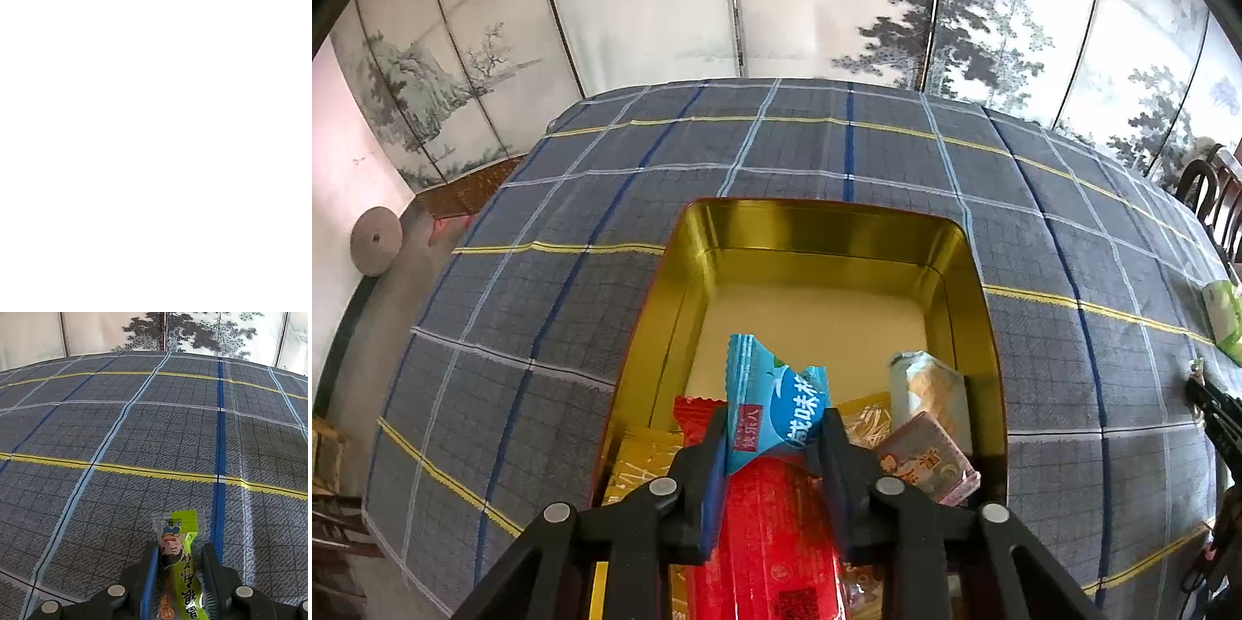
Question: Give me the range from the camera to the green snack stick seen at 186,576. Answer in millimeters. A rough figure will do.
Answer: About 97 mm.

Question: Is it the spot at pixel 88,428 or the spot at pixel 143,467 that's closer to the camera?
Answer: The spot at pixel 143,467.

Question: So how far away from us is the plaid tablecloth seen at 111,444 in this picture? Answer in millimeters. A rough figure will do.
Answer: About 204 mm.

Question: Depth of the spot at pixel 133,424 from the viewer? Answer in millimeters. A rough figure will do.
Answer: About 226 mm.

